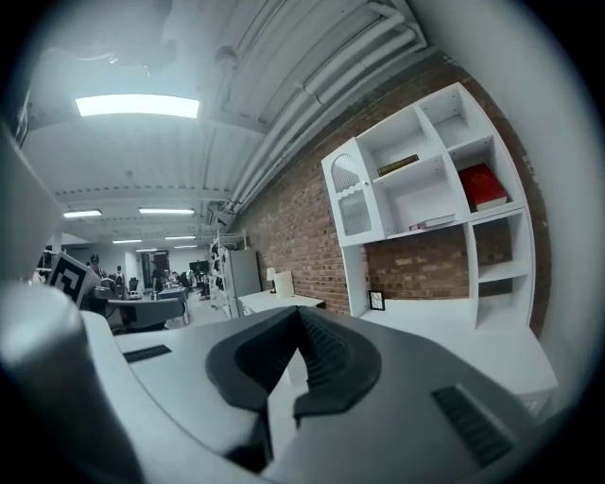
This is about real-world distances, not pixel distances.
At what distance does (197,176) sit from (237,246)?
6.840 feet

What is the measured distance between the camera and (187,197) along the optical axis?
251.5 cm

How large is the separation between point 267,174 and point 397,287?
82.03 inches

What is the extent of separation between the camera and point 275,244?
220.1cm

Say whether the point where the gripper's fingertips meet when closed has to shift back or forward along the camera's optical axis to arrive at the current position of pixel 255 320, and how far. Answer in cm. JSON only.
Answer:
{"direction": "back", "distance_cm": 2.1}

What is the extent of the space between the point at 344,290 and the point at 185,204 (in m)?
3.967

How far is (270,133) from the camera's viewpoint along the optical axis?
1306 mm

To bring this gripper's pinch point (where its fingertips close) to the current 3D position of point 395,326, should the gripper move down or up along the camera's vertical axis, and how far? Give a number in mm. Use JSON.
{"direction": "down", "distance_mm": 462}

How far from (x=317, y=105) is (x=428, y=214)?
4.137ft

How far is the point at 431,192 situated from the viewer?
2.130 ft

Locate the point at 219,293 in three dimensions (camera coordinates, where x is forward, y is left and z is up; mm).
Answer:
(3250, 2067, -1413)

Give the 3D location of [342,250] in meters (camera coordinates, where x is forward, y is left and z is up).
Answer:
(0.907, -0.274, -0.076)

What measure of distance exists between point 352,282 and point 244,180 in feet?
6.752

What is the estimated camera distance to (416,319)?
650 mm

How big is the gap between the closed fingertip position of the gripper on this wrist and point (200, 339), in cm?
6.9

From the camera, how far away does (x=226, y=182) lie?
8.842ft

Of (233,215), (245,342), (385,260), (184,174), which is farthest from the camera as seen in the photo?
(233,215)

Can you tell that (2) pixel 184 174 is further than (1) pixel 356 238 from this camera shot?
Yes

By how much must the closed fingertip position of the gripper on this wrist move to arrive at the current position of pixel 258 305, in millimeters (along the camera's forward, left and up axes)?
(1437, 483, -734)

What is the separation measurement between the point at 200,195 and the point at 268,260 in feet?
6.904

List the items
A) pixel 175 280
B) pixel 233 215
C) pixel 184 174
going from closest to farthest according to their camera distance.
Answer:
pixel 184 174
pixel 233 215
pixel 175 280

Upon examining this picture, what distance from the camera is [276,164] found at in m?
1.825

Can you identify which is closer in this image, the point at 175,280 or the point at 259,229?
the point at 259,229

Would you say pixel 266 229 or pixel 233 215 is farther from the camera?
pixel 233 215

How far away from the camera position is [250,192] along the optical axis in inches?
96.75

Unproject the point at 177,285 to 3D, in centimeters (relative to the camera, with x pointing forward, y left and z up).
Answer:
(393.7, 428.4, -162.3)

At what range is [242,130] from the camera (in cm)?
137.1
